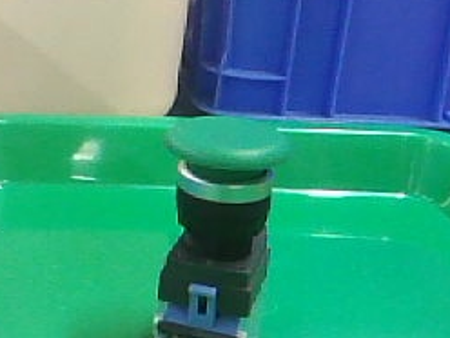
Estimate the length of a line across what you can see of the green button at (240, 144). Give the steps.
True size ≈ 3.5 cm
Edge pixels: (167, 144), (287, 144)
Size in pixels = 287 - 167 = 120 px
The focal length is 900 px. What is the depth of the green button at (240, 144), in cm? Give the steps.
Distance from the camera = focal length × true size / size in pixels = 900 × 3.5 / 120 = 26.2 cm
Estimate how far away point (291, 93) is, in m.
0.519
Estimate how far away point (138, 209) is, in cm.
40.0
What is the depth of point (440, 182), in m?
0.424
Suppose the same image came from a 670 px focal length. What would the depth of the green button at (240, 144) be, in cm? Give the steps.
Distance from the camera = focal length × true size / size in pixels = 670 × 3.5 / 120 = 19.5 cm
